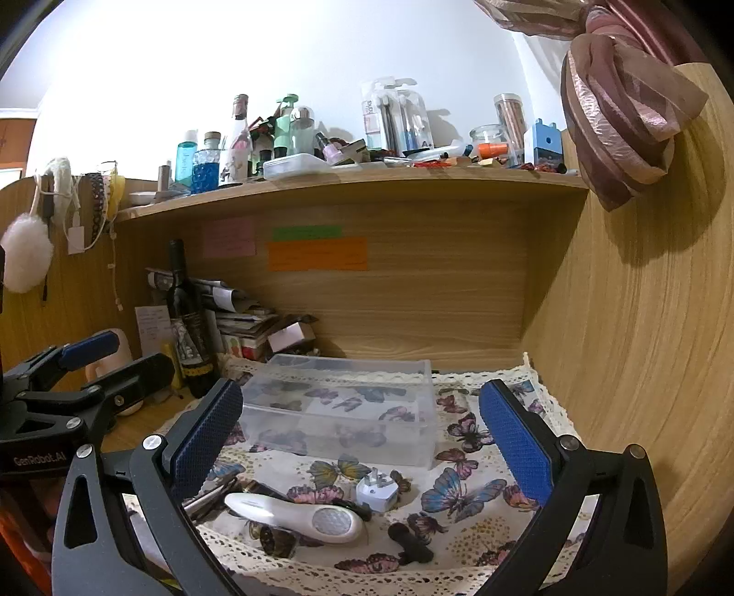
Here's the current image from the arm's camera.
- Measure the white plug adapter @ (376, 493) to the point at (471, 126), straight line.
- about 62.1 cm
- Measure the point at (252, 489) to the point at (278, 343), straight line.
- about 30.5 cm
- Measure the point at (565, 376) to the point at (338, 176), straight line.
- about 40.7 cm
